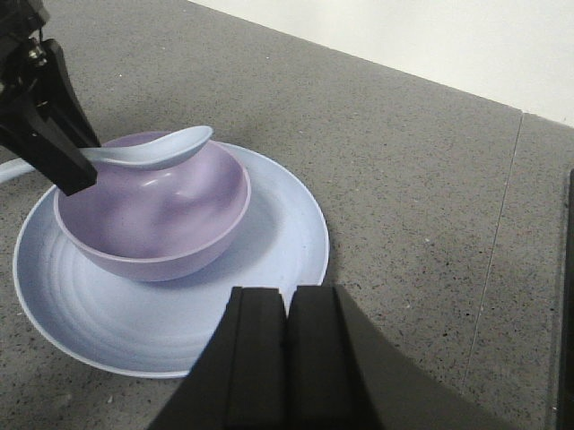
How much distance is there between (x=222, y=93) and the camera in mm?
533

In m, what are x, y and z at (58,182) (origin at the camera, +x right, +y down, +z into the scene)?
(-0.140, -0.011, 0.277)

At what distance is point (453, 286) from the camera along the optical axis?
1.181ft

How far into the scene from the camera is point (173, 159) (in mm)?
324

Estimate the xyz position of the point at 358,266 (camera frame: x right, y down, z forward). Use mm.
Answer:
(58, 54, 362)

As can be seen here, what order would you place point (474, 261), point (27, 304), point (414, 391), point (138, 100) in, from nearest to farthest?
1. point (414, 391)
2. point (27, 304)
3. point (474, 261)
4. point (138, 100)

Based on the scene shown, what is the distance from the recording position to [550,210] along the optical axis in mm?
443

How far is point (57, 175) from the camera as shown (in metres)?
0.273

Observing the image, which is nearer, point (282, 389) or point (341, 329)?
point (282, 389)

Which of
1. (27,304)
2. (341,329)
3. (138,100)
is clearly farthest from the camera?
(138,100)

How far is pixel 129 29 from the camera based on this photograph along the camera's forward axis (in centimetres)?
63.0

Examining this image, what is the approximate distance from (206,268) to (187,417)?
27.6 centimetres

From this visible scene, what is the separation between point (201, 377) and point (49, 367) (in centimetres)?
25.0

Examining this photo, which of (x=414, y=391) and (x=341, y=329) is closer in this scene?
(x=414, y=391)

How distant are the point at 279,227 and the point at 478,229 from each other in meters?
0.185

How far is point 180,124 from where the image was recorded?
1.571 ft

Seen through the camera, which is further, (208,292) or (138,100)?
(138,100)

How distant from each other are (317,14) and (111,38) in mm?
284

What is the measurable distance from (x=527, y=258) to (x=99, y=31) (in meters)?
0.586

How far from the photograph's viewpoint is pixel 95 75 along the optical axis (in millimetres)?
530

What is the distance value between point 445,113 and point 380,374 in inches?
20.83

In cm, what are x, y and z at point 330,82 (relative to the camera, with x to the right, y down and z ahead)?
(5.7, -15.4, 58.1)

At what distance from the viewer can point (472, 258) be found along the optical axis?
1.259 ft
